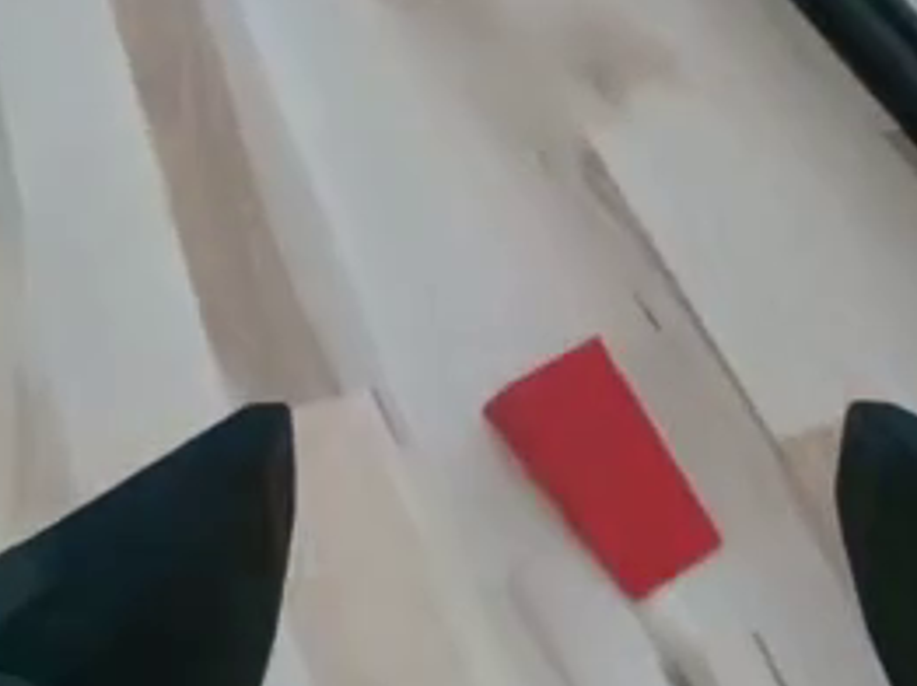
**i wonder if the red block at (607, 467) is wider than 3 in
Format: JSON**
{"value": false}

**Looking at this photo, what's the depth of the red block at (607, 467)? I need it in inches. No need to be exact. Format: JSON**
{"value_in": 11}

